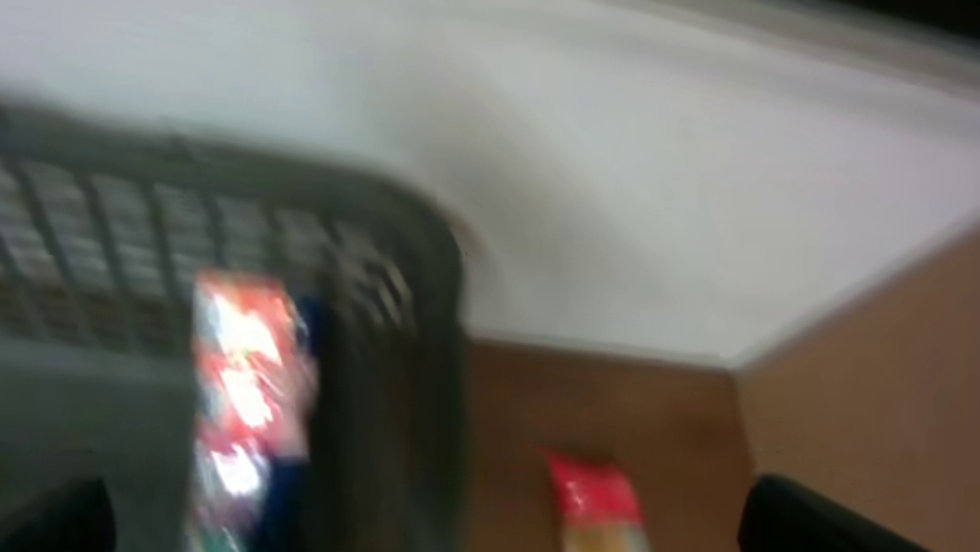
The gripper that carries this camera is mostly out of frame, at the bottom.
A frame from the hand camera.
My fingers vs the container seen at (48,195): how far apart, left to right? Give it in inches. left: 8.4 in
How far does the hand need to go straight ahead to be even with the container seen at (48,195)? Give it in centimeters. 24.1 cm
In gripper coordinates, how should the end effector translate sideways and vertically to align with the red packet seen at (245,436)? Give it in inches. left: 4.8 in, down: 6.0 in
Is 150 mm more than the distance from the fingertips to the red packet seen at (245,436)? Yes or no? no
